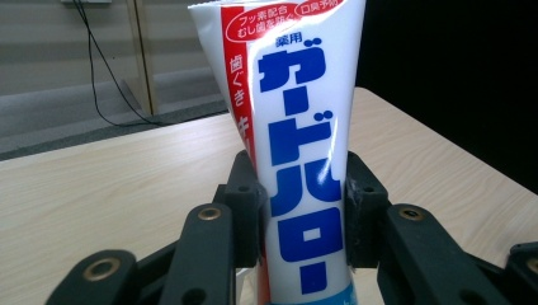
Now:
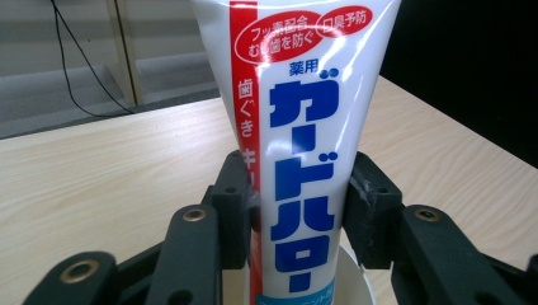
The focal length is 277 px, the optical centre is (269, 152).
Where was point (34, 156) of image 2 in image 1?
[117, 153]
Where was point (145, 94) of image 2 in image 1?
[160, 105]
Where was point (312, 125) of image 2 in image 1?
moved
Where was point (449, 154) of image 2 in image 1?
[420, 154]
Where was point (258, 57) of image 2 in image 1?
moved
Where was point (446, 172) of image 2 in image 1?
[416, 167]
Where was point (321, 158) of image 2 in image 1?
moved
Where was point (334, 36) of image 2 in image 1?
moved
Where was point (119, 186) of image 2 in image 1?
[178, 173]
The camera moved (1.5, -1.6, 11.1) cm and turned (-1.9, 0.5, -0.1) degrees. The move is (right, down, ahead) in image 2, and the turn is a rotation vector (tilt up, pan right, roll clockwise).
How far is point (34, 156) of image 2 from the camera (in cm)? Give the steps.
Same point in image 1: (117, 153)
Lens distortion: small
Corrected for the turn = (117, 153) rotated by (1.9, -0.5, 0.1) degrees = (114, 144)
Parallax in x = 114 - 34 = 80 px
Pixels from centre = 114 - 269 = -155 px
Depth = (focal length * move right - pixels from centre * move ahead) / parallax = (277 * 1.5 - (-155) * 11.1) / 80 = (415.5 - (-1720.5)) / 80 = 2136 / 80 = 26.7 cm
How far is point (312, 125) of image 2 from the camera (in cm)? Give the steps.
Same point in image 1: it moved, so can't triangulate
Depth: about 7.6 cm
